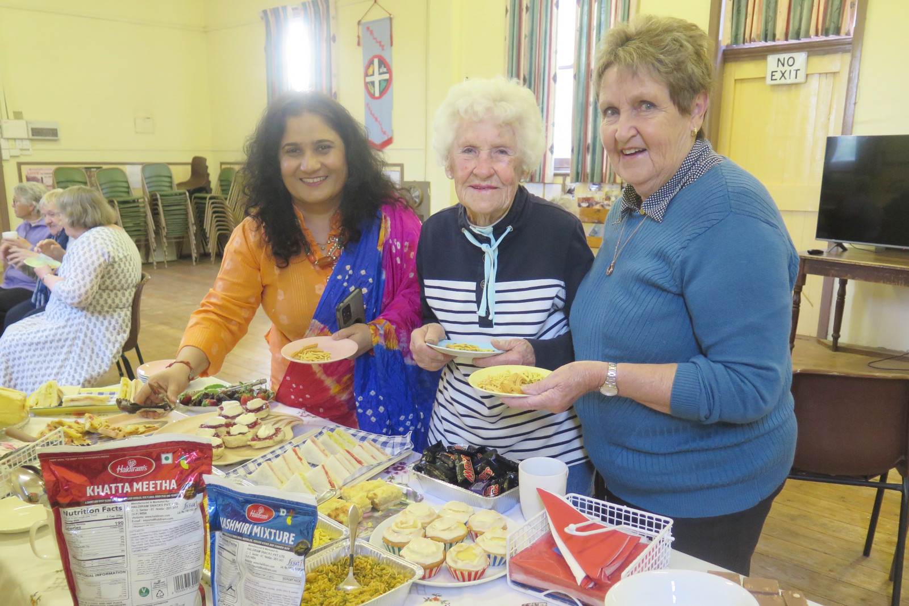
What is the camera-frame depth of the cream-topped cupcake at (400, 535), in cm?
119.7
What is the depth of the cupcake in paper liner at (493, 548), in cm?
115.4
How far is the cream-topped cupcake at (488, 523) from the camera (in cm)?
123.4
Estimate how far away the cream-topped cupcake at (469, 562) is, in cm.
111.1
